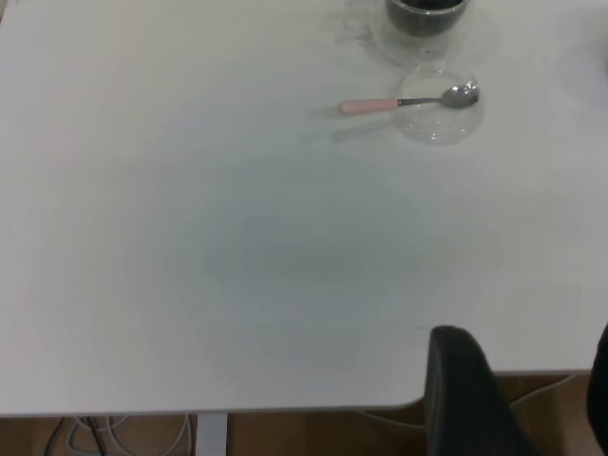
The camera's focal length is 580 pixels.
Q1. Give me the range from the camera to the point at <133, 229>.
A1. 0.511 m

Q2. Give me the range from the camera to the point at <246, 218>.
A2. 0.515 m

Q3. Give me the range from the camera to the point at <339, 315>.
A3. 0.477 m

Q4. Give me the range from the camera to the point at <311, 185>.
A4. 0.529 m

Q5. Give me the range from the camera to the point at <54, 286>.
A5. 0.490 m

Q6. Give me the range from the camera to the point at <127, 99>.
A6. 0.570 m

